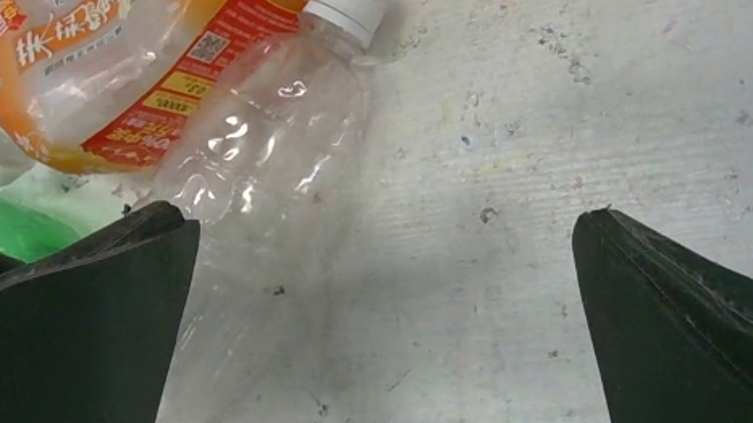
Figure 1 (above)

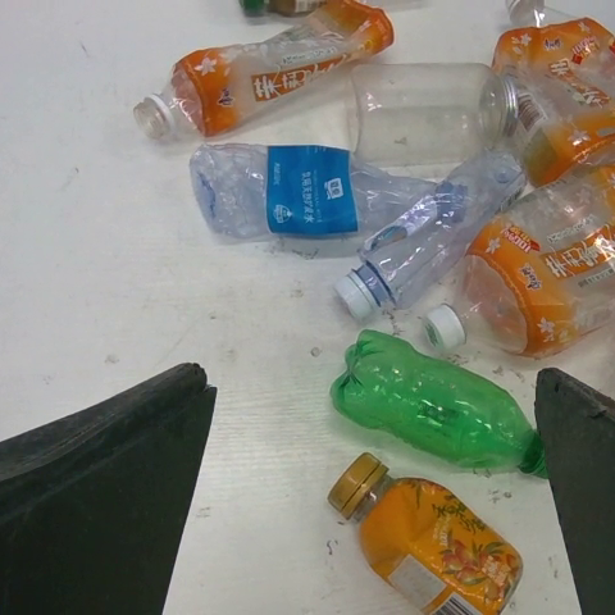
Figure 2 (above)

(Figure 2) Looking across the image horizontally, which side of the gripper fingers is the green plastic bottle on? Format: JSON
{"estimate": "right"}

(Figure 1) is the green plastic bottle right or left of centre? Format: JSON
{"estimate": "left"}

